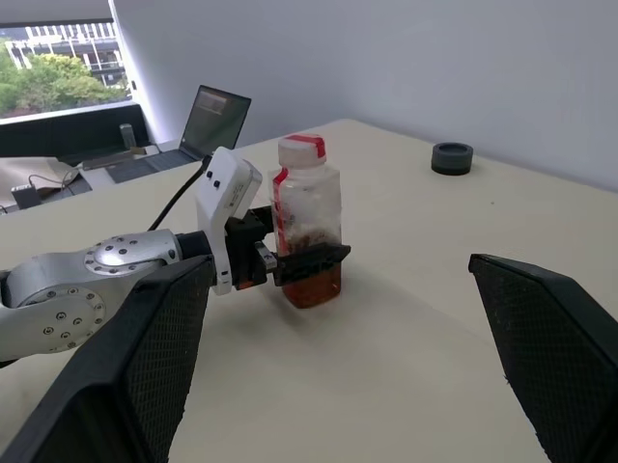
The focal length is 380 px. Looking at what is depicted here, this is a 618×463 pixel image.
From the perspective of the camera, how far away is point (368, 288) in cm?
38.1

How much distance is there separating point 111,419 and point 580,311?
0.264 feet

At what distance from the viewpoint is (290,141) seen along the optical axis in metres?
0.307

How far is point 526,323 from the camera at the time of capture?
78 millimetres

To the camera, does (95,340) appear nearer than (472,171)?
Yes

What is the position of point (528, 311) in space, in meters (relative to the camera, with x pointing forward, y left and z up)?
(0.077, -0.046, -0.016)

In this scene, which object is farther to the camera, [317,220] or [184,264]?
[317,220]

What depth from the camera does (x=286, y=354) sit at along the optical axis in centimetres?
32.0

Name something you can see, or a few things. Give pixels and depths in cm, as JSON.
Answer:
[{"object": "bottle", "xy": [309, 227], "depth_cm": 32.6}]

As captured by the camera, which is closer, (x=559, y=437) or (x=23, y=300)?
(x=559, y=437)

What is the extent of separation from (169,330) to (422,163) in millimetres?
639

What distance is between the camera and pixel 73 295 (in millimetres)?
247

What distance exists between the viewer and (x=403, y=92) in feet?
2.481

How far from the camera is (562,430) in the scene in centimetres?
6.8

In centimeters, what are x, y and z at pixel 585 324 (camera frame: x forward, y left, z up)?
(6.4, -4.8, -1.6)

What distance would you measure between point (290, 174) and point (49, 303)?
189mm

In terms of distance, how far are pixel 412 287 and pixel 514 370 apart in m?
0.300

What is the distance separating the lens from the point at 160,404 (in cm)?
6.7
